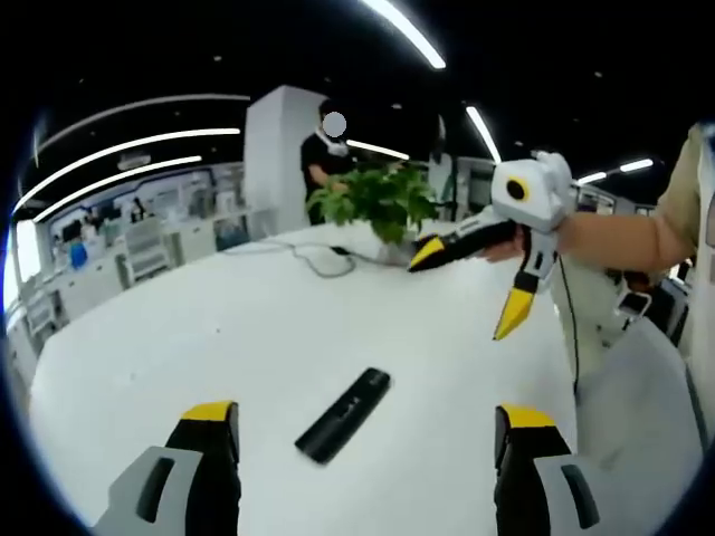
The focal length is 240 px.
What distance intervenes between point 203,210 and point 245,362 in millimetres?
3753

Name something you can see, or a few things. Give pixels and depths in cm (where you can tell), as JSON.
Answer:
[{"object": "white desk", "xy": [168, 335]}, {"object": "black remote", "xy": [344, 414], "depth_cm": 24.1}]

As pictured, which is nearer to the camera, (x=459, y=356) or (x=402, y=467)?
(x=402, y=467)

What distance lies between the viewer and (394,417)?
250 millimetres

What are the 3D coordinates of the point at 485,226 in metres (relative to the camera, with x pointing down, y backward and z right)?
(-0.071, -0.241, 0.133)

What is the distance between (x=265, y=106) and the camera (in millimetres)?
2389

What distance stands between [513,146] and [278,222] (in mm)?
4166

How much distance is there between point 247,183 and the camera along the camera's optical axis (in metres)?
3.031

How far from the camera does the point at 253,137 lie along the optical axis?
2.688 meters

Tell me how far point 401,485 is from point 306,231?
119.6cm

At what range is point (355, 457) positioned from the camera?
0.200m

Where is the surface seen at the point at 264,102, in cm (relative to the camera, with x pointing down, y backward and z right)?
(-268.2, -236.7, -152.1)

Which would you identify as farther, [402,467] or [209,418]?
[402,467]

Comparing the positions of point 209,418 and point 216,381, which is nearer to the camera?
point 209,418

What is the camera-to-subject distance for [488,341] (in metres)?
0.378

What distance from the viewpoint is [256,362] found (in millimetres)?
326

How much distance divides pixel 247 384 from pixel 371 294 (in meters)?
0.340

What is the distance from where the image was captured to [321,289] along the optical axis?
0.562 metres
